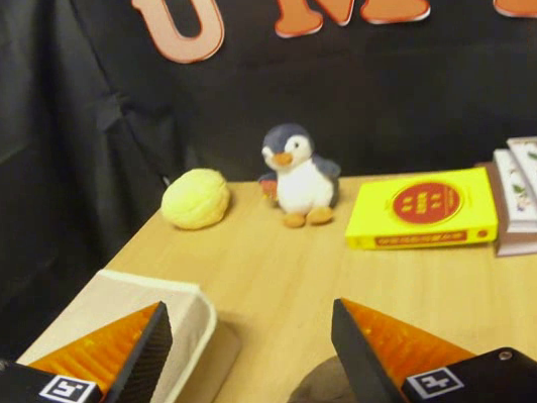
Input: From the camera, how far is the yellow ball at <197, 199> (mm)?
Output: around 759 mm
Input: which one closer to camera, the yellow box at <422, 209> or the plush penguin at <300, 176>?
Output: the yellow box
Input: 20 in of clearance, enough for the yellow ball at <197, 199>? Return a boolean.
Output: true
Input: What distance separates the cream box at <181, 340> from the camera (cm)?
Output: around 31.0 cm
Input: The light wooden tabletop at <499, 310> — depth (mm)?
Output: around 332 mm
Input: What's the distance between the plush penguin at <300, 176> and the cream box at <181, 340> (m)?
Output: around 0.454 m
